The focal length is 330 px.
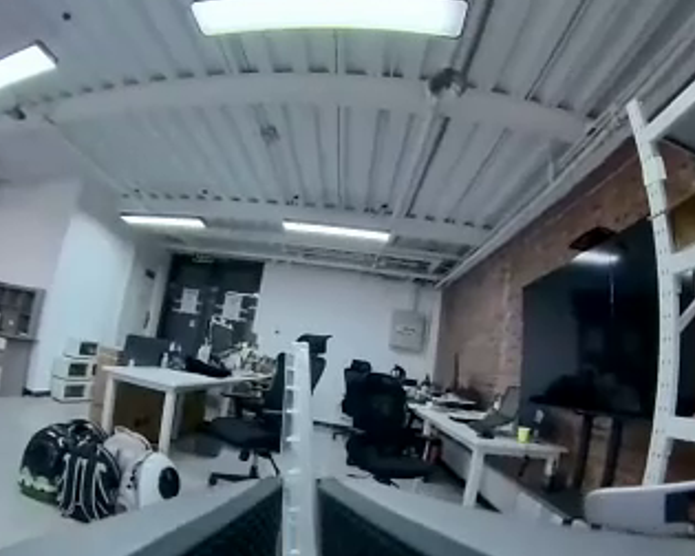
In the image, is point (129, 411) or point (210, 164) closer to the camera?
point (129, 411)

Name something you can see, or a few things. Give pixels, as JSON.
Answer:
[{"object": "thin clear strip", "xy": [287, 464]}]

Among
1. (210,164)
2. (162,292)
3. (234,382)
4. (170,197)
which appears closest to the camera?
(234,382)

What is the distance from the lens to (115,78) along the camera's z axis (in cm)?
199.6

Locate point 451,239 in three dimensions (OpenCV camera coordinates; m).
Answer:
(1.248, -0.472, 4.040)

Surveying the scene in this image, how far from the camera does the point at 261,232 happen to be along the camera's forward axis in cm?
442.8

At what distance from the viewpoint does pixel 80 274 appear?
131.29 inches

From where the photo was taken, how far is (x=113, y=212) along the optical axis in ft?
12.635

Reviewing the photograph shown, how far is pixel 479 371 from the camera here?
11.155 feet

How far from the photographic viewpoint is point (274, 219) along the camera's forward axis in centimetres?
402.3

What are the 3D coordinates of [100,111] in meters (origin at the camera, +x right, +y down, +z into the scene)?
(-1.875, -1.393, 2.081)

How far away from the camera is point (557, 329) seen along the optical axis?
1626mm

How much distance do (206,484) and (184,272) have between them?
135.73 inches

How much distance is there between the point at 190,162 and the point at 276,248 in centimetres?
184.6

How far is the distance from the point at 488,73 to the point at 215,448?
12.141 ft

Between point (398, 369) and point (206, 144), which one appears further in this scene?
point (398, 369)

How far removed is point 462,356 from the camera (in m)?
3.973

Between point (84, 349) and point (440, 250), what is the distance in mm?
4804
